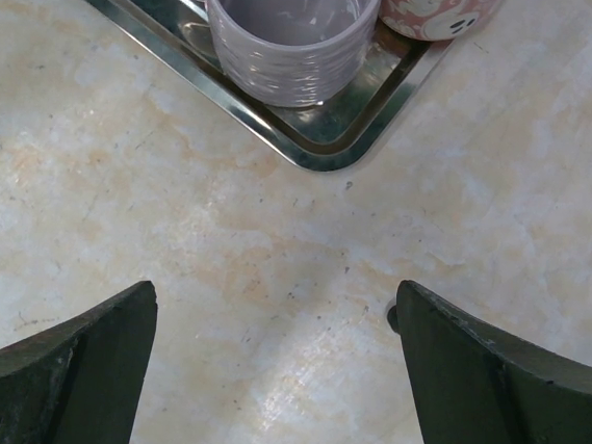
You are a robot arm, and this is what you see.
Is the gripper to the left of the steel tray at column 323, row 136 in the image? Reply YES or NO.
Answer:
YES
fingertips—the white patterned cup at column 292, row 22 distance, in cm? Roughly is fine.
Answer:
Approximately 22 cm
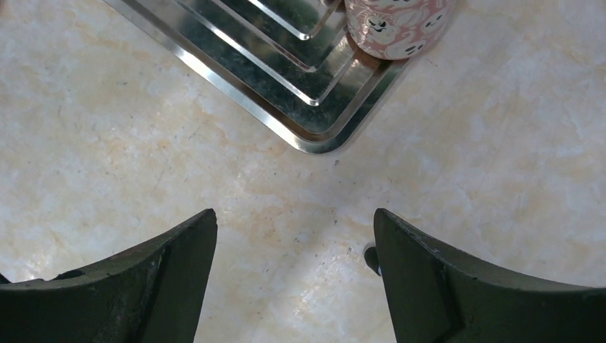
Is the gripper to the left of the lilac mug in the image? Reply YES or NO.
Answer:
YES
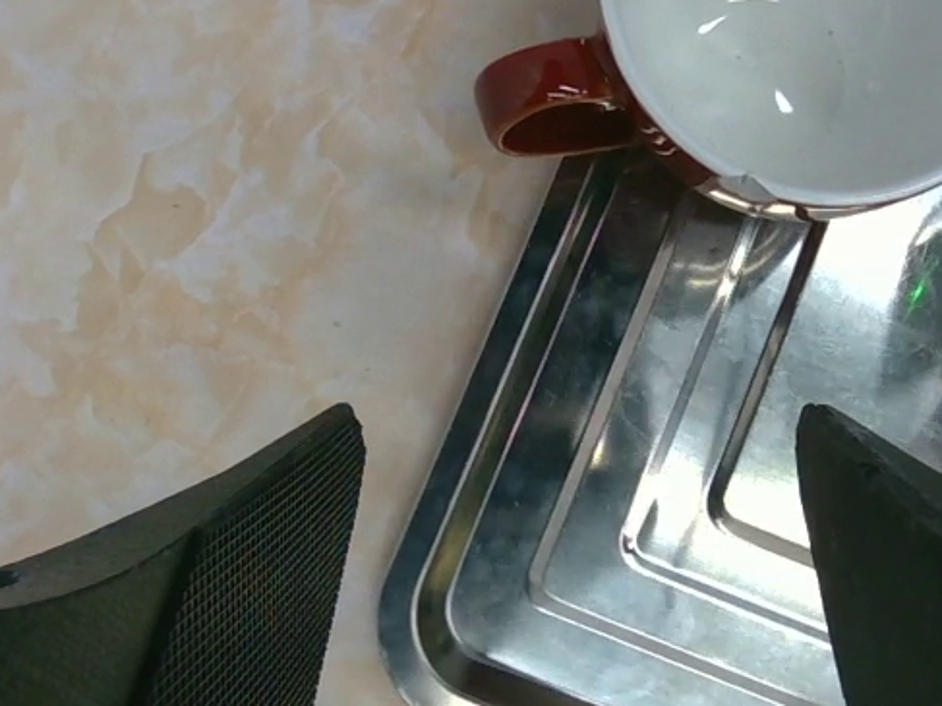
Is the gripper to the left of the cream mug at column 819, row 53 in the image? Reply YES or NO.
Answer:
YES
